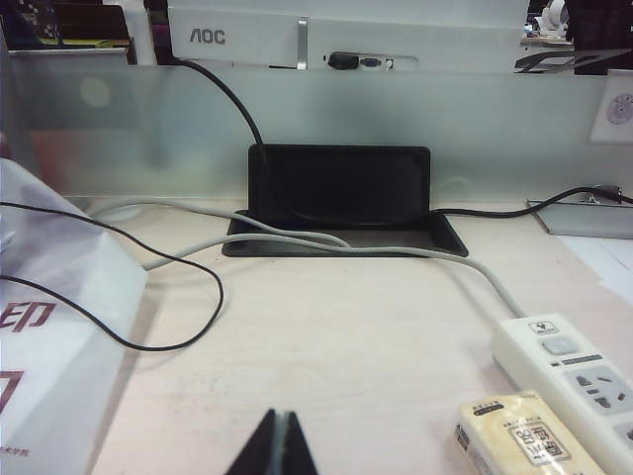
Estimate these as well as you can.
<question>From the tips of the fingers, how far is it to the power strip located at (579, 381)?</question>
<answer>The gap is 249 mm.</answer>
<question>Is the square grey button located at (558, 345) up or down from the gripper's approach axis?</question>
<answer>Move down.</answer>
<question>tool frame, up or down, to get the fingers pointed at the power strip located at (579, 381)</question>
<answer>Shift down.</answer>
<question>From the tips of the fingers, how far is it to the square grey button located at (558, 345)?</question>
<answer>The gap is 268 mm.</answer>
